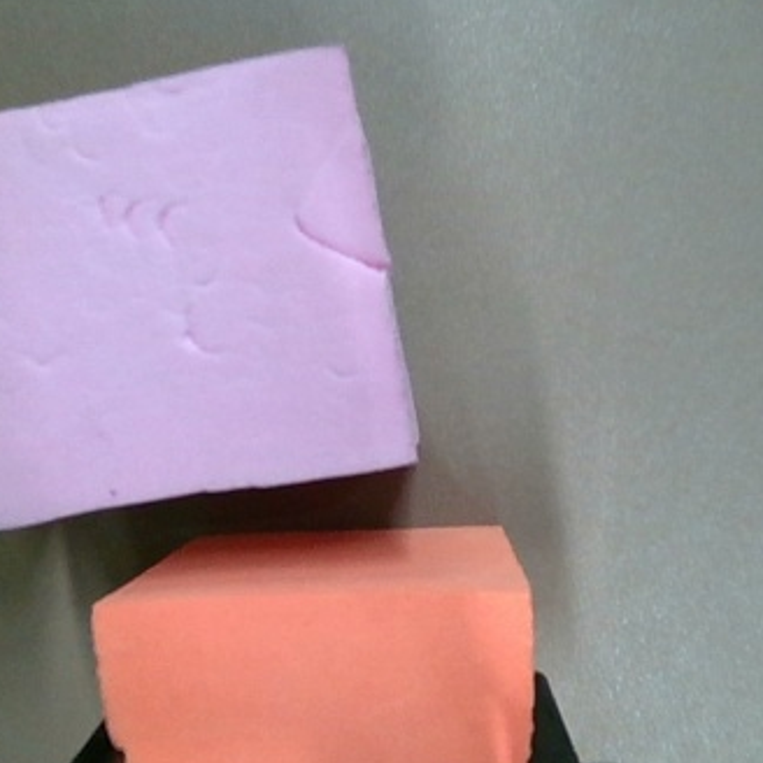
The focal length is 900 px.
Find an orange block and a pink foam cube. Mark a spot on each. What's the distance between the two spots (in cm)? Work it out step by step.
Orange block: at (317, 694), depth ≈ 12.0 cm
Pink foam cube: at (157, 254), depth ≈ 12.7 cm
Gap in the image plane ≈ 6.4 cm
Depth gap = 12.7 − 12.0 = 0.7 cm
Total distance = √(gap in the image plane² + depth gap²) = √(6.4² + 0.7²) = 6.4 cm
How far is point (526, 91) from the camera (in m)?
0.18
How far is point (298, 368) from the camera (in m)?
0.12
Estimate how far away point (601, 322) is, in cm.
18.2
